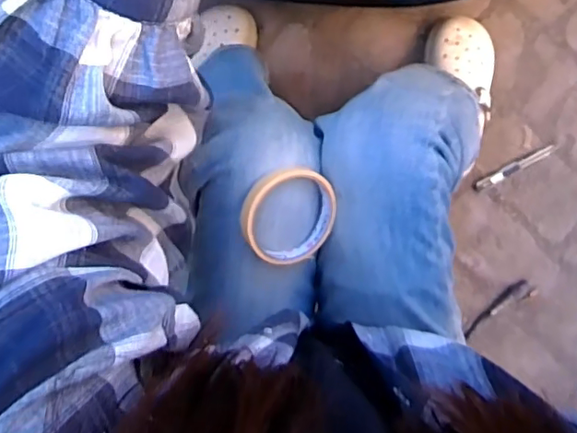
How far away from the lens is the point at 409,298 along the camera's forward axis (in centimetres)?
51.7

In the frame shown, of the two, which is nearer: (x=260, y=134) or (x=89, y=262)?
(x=89, y=262)

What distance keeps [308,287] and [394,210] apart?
0.146 m

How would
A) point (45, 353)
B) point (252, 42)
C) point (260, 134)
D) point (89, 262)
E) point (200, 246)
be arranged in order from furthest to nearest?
point (252, 42) > point (200, 246) > point (260, 134) > point (89, 262) > point (45, 353)

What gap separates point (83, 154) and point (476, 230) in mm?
766

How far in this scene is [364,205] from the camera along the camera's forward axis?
48.5 cm

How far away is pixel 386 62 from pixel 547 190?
1.116 feet

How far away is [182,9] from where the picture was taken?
32.2 cm

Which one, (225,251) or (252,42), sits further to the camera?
(252,42)

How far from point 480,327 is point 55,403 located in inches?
33.33

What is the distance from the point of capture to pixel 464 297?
0.968 metres

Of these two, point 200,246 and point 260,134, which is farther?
point 200,246

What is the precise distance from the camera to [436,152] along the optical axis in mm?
491

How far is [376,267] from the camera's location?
0.504 m

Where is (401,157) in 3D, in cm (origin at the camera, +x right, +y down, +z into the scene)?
(9.5, -4.9, 47.1)

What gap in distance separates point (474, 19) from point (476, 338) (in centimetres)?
52.9

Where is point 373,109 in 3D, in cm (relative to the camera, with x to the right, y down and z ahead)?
(7.3, -9.2, 48.2)

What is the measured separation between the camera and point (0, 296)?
284 millimetres

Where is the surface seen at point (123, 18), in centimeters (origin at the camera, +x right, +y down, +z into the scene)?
(-8.7, -10.4, 29.5)

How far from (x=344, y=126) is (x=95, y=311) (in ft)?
0.933

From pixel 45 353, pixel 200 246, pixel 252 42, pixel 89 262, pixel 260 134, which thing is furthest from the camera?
pixel 252 42

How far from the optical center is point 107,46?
295 mm

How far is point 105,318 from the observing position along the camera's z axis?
29.0 centimetres
